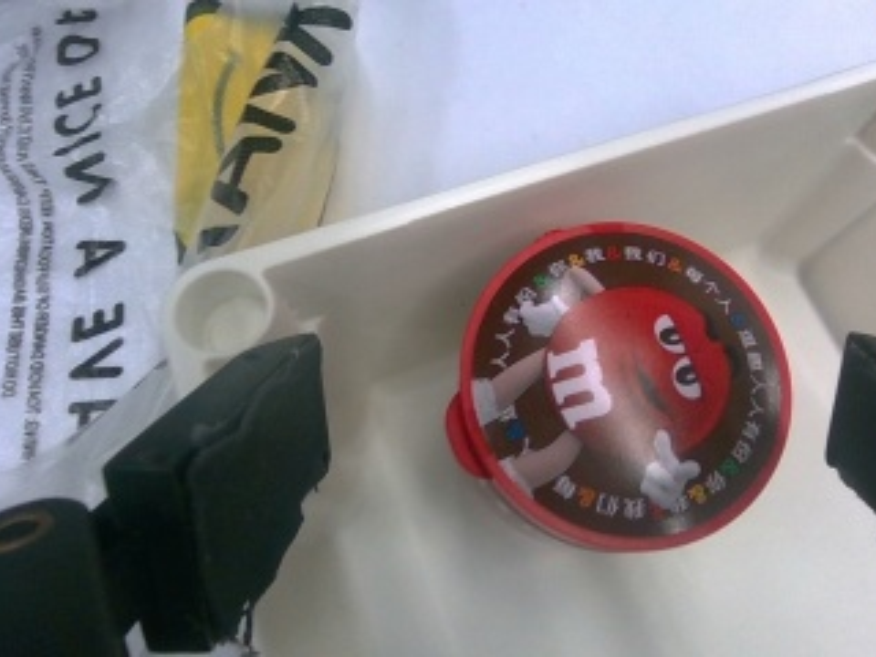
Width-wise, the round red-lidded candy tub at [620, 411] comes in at 6 centimeters.
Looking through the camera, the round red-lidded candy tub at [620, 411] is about 11 centimeters away.
